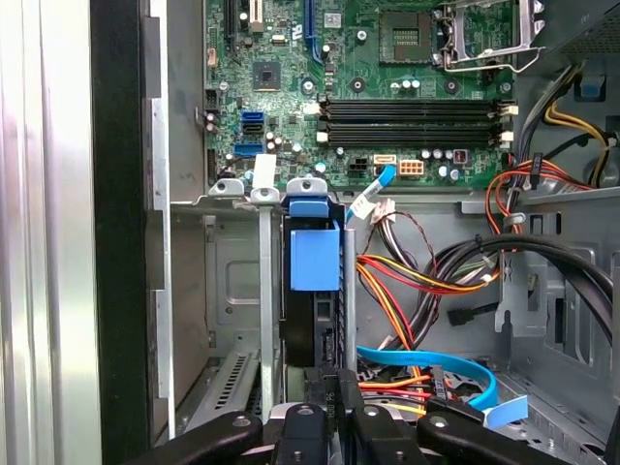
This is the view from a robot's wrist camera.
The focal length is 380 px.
<question>is the point at (398, 447) behind the point at (248, 305) depth-wise
Yes or no?</question>
<answer>No.</answer>
<question>is the point at (450, 448) behind the point at (505, 256) depth-wise
Yes or no?</question>
<answer>No.</answer>
<question>is the point at (177, 336) behind the point at (537, 318) depth-wise
Yes or no?</question>
<answer>No.</answer>
<question>Compute the depth of the point at (335, 176) in camera coordinates.</question>
<answer>About 30.4 cm.</answer>
<question>Give the 3D distance separating the point at (505, 256) and the point at (537, 318).</question>
<answer>About 5.0 cm.</answer>
<question>Work out how far the point at (177, 336) is from the point at (335, 176).</question>
<answer>About 16.5 cm.</answer>
